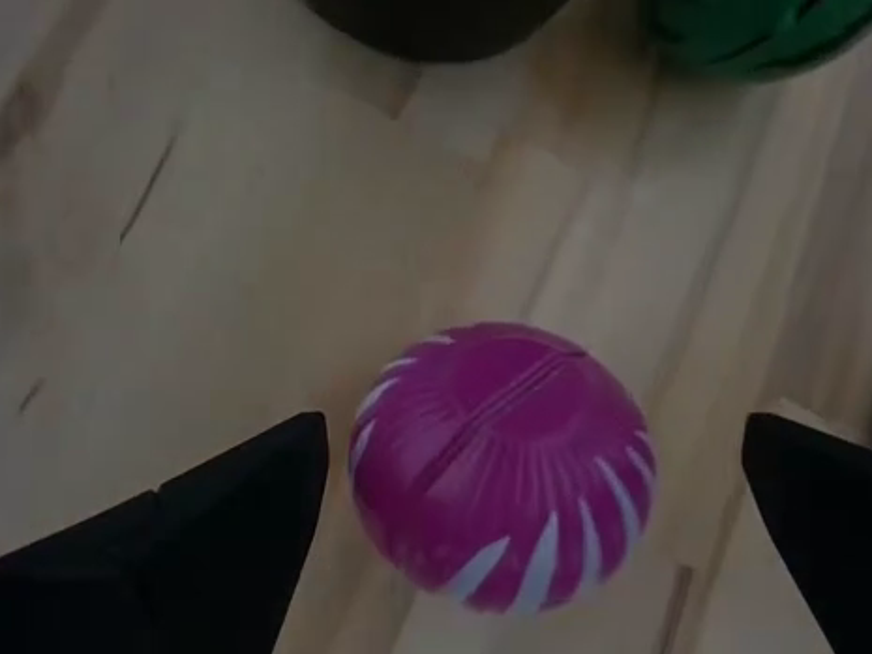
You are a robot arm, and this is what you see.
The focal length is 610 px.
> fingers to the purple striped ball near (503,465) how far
1.6 centimetres
